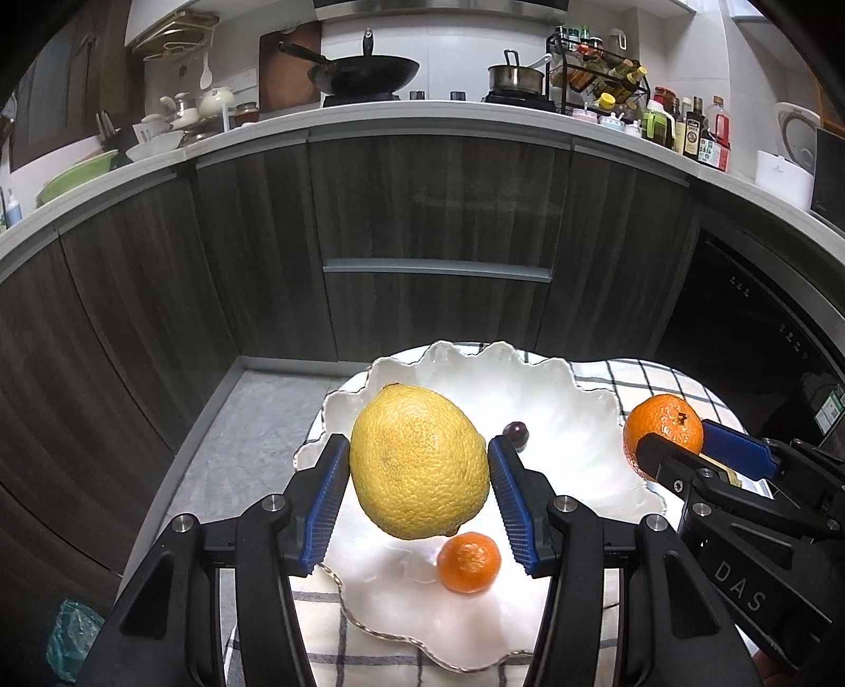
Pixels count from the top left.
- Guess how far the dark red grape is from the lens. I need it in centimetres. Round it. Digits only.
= 29
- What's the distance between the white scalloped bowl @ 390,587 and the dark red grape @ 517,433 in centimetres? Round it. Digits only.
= 18
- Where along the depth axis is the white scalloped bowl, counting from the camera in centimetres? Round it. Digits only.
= 19
